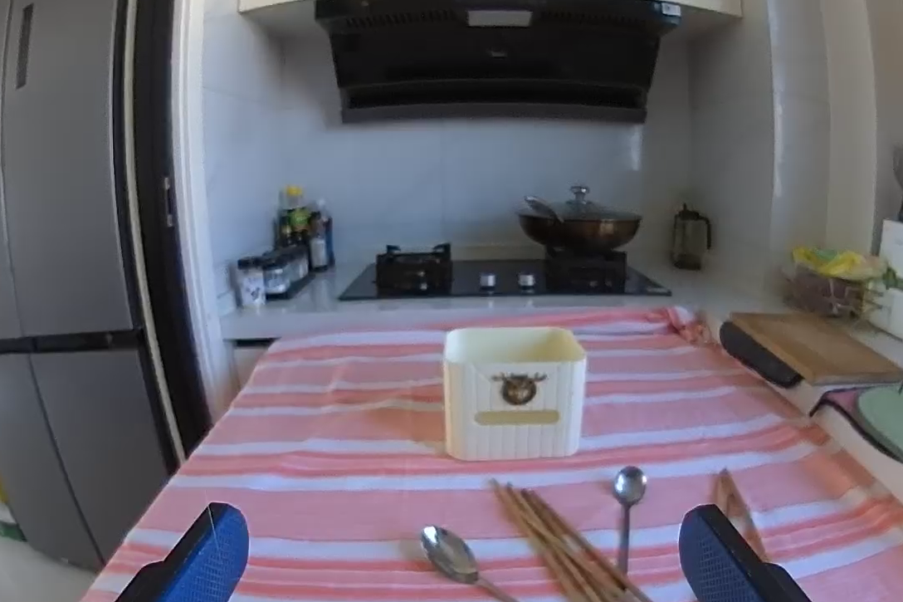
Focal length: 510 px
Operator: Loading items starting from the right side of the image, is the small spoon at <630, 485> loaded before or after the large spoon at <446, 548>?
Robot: before
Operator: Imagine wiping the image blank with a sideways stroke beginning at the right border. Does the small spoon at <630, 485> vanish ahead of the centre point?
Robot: yes
